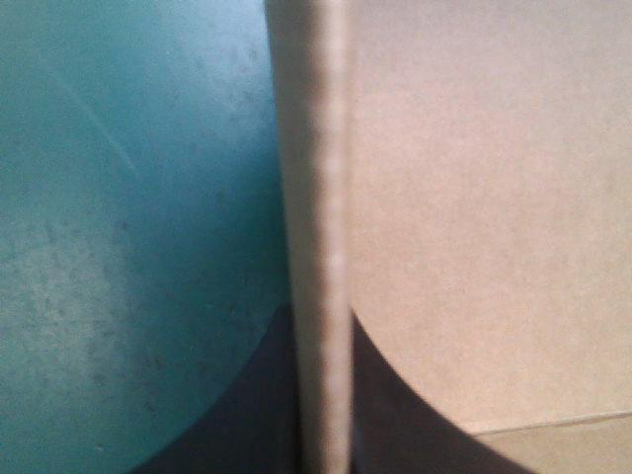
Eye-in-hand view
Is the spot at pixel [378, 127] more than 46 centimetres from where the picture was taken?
nope
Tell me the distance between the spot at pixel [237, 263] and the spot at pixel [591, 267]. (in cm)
approx 15.5 centimetres
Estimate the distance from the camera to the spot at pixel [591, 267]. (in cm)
That's 21.8 centimetres.
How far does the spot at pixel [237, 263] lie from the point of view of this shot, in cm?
The spot at pixel [237, 263] sits about 20.5 centimetres away.
